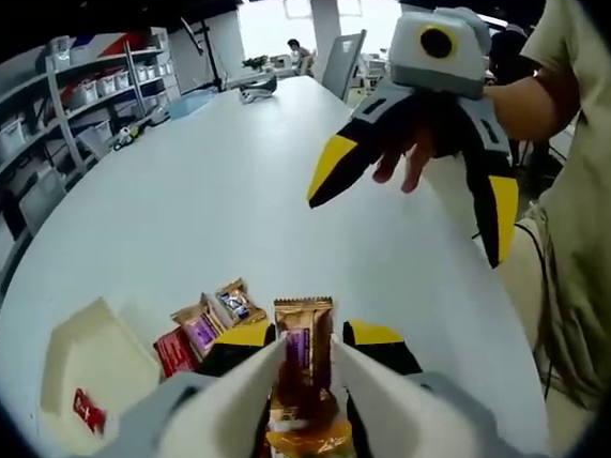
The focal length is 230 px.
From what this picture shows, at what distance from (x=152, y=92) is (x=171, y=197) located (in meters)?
3.833

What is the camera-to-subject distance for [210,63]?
4.603 ft

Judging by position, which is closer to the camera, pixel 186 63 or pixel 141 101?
pixel 141 101

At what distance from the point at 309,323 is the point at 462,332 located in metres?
0.116

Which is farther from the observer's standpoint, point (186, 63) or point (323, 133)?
point (186, 63)

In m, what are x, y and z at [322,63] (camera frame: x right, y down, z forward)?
(0.373, -3.602, 3.972)

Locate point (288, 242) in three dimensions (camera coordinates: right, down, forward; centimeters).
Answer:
(-1.6, 1.3, 21.4)

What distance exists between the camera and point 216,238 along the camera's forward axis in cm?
23.1

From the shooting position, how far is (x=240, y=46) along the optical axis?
3499 millimetres

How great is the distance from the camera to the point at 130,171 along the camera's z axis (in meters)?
0.469

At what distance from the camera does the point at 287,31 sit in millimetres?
3459

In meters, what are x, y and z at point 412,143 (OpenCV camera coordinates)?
(0.096, -0.076, 0.177)

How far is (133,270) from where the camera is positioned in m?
0.208

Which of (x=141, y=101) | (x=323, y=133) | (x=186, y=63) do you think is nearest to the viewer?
(x=323, y=133)

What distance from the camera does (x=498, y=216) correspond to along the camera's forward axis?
0.273ft

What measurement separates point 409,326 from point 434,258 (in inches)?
2.82

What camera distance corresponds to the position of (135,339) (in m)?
0.114

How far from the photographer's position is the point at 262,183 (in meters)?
0.298

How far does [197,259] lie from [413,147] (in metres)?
0.238

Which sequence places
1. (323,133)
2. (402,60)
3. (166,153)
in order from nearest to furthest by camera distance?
(402,60) < (323,133) < (166,153)

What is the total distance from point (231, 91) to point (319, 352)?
1660 mm

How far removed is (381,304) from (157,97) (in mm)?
4107

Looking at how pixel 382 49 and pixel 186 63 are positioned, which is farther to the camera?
pixel 382 49
